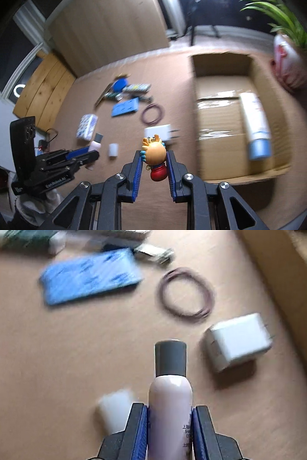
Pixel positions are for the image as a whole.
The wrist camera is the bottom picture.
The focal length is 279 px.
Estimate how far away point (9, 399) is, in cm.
16.5
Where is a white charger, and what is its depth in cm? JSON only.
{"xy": [238, 343], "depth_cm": 21.9}
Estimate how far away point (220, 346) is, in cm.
21.6
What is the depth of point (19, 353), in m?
0.181
